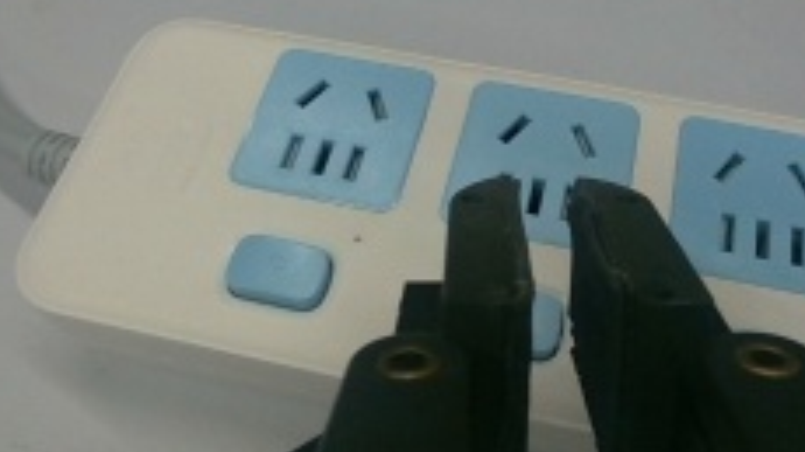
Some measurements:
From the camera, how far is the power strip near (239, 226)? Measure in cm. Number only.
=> 14.1
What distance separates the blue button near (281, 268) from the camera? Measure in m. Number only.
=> 0.135
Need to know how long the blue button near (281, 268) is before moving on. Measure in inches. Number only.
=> 0.7
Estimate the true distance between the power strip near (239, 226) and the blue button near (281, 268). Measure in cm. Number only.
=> 1.3
